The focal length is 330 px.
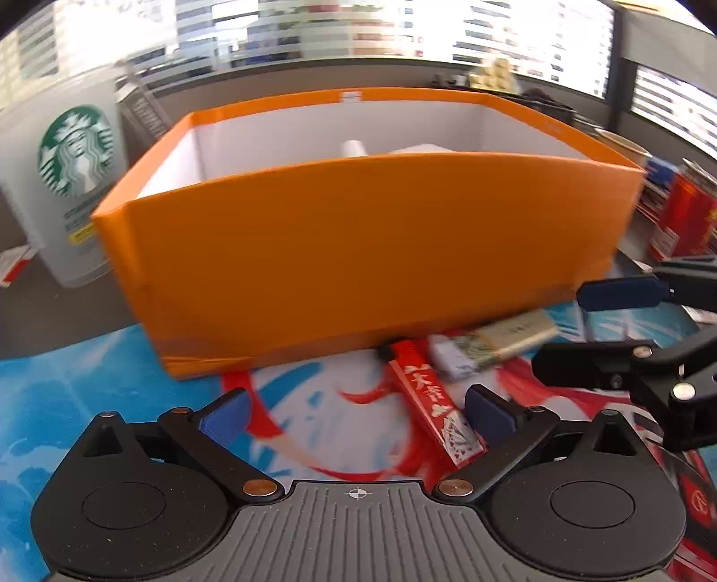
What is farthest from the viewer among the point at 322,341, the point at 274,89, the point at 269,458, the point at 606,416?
the point at 274,89

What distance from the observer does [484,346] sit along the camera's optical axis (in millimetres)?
165

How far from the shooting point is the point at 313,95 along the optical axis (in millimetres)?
240

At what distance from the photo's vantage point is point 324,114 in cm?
25.4

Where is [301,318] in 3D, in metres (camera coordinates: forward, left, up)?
(0.144, 0.025, -0.004)

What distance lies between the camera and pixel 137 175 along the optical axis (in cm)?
12.5

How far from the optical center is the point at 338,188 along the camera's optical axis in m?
0.108

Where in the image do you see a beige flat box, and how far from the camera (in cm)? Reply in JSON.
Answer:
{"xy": [516, 334], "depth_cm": 17.1}

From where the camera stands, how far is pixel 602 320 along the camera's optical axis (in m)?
0.188

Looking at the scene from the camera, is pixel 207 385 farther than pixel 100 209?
Yes

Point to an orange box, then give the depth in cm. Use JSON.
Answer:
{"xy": [359, 242], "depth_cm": 12.4}

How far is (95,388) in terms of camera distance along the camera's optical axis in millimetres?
153

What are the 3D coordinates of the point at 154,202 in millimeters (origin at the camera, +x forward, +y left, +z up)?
(95, 70, 36)

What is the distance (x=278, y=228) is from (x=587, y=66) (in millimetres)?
623

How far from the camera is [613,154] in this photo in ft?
0.506

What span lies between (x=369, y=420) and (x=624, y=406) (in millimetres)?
147

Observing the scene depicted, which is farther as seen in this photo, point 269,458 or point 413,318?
point 413,318

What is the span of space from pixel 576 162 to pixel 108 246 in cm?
20.1

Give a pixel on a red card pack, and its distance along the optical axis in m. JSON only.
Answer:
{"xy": [433, 403], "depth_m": 0.143}

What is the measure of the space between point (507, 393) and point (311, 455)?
3.95 inches
